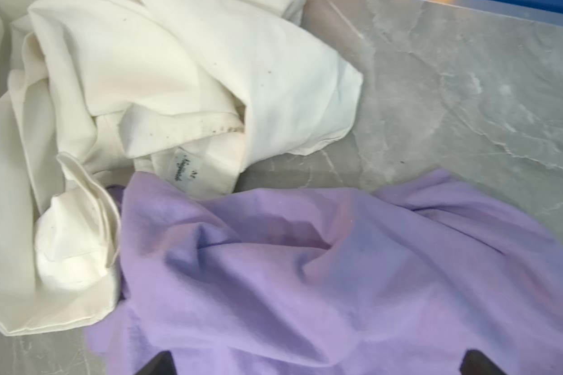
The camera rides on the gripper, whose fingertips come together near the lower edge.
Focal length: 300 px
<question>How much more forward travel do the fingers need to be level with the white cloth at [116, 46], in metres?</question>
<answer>0.221 metres</answer>
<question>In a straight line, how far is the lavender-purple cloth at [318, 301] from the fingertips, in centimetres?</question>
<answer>11.1 centimetres</answer>
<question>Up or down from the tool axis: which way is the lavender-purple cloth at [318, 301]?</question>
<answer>down</answer>
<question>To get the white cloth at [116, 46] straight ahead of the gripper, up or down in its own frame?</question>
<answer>up</answer>
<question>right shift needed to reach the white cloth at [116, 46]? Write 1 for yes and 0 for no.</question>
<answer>0</answer>
